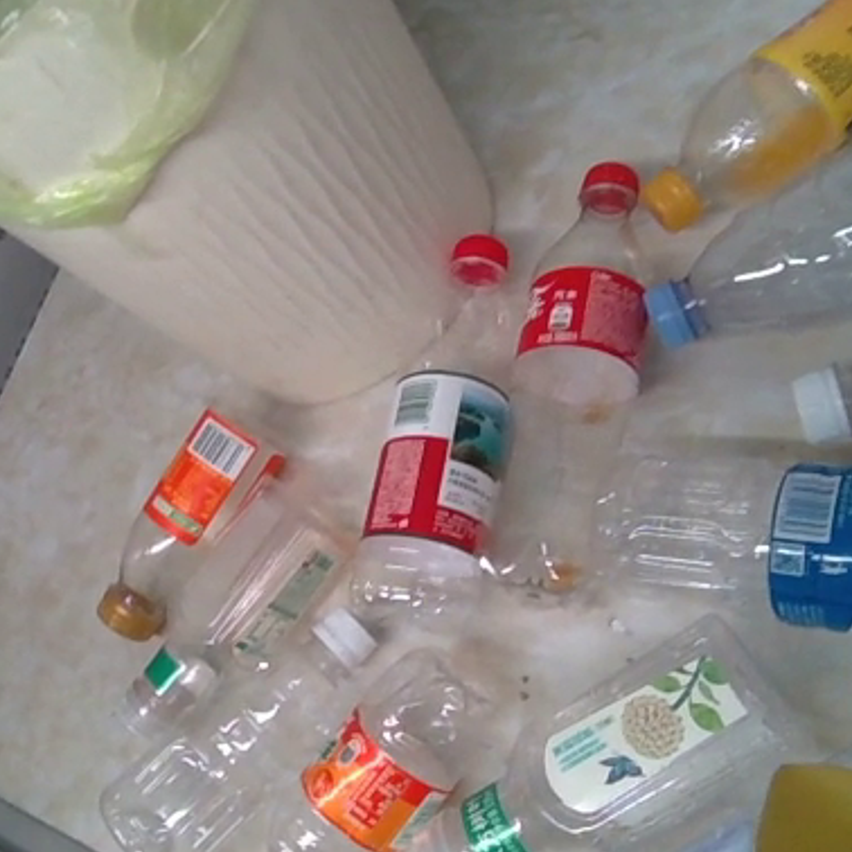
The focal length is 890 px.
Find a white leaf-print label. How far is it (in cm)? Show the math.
Pixel: (643, 733)
Edge pixels: (552, 785), (731, 689)
Size in pixels = √((731 − 552)² + (785 − 689)²) = 203 px
Real size ≈ 7.6 cm
Distance = focal length × real size ÷ size in pixels = 890 × 7.6 ÷ 203 = 33.3 cm
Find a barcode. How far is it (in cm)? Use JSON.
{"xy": [808, 497], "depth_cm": 33.0}
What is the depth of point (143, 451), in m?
0.672
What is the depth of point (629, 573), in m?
0.372
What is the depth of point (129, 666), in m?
0.584
